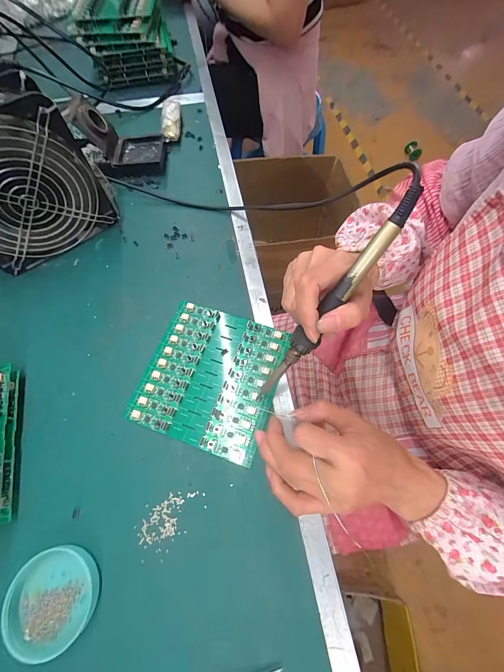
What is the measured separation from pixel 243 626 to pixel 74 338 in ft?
1.011

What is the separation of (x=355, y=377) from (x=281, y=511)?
0.734 feet

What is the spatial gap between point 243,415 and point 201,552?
0.115 m

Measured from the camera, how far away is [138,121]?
18.88 inches

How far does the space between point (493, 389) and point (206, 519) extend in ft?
0.827

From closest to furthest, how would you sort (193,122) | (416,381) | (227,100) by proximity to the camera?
(416,381), (193,122), (227,100)

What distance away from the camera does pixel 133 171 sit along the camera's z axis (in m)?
0.406

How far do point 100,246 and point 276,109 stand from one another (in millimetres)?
856

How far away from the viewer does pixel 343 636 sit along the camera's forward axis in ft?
0.677

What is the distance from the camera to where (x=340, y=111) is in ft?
6.186

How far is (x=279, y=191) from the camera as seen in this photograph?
3.305 feet

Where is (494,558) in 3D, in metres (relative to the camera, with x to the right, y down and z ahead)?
(0.189, 0.174, 0.216)

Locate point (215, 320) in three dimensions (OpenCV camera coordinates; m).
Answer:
(-0.041, -0.017, 0.312)

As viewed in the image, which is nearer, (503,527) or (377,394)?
(503,527)

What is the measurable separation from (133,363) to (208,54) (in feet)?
3.375

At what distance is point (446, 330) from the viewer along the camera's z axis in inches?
9.73

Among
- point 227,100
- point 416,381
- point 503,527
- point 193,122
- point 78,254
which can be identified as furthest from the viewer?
point 227,100

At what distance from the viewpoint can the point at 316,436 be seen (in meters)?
0.219

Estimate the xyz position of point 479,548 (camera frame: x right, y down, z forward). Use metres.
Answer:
(0.182, 0.170, 0.222)

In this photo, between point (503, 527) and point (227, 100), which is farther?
point (227, 100)

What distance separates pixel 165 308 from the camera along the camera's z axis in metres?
0.322

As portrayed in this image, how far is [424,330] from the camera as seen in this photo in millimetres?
282
